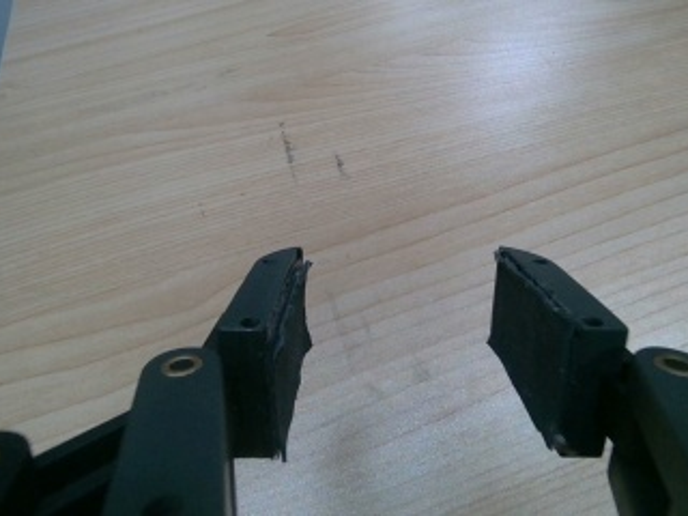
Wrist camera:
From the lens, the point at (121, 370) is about 16.6cm away.
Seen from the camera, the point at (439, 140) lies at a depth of 21.1cm.
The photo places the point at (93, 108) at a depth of 25.3cm.
